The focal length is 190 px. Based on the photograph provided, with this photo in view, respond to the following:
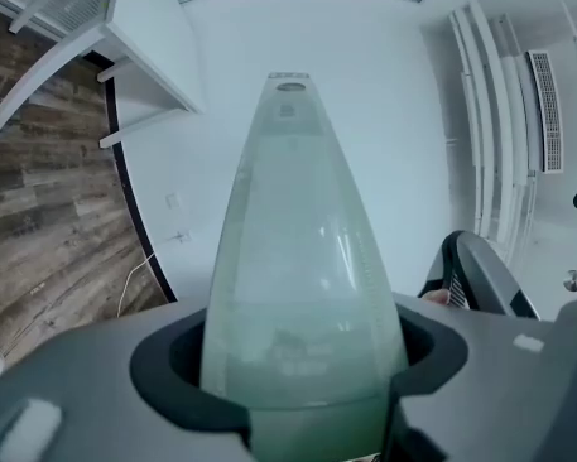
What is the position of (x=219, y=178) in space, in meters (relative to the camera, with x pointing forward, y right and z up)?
(1.133, -0.439, 0.317)

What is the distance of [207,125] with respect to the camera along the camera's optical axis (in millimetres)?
1016

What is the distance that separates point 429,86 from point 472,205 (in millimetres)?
1286

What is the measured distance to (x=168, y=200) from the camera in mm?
1146

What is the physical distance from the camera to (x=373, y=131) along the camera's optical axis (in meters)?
1.121

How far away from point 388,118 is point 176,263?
1852 millimetres

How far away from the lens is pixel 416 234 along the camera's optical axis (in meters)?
1.442

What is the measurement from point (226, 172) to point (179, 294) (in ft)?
3.302

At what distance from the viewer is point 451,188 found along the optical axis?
134.5 centimetres

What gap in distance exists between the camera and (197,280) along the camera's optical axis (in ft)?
4.456

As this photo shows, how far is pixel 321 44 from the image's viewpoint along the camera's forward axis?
2.901 ft

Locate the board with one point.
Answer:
(293, 259)

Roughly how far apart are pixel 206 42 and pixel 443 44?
2.009 metres

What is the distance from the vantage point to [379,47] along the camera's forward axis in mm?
899

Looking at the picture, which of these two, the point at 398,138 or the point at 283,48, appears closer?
the point at 283,48

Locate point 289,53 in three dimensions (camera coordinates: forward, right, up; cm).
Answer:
(89.8, -2.0, 111.6)

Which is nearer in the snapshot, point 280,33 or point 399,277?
point 280,33
